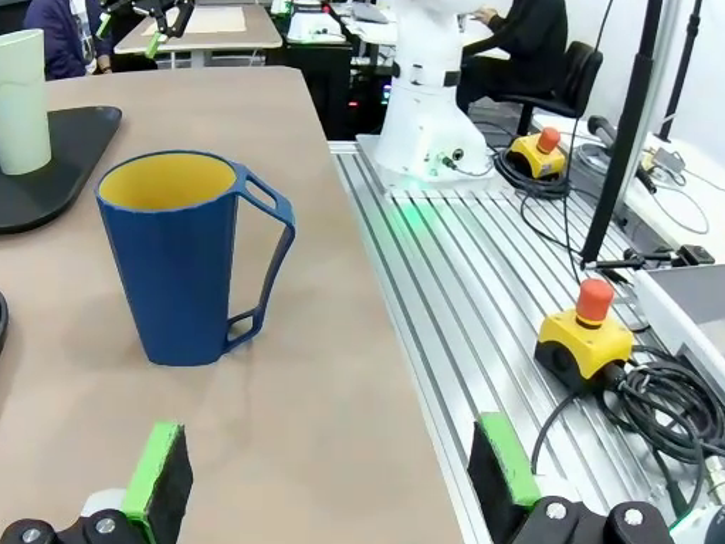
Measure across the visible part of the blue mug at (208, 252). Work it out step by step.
True size ≈ 12.8 cm
Edges: (177, 151), (237, 344)
Apparent size = sqrt((237 - 177)^2 + (344 - 151)^2) = 202 px
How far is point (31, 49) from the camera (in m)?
0.44
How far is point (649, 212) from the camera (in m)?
0.77
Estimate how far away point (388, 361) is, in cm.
33.1
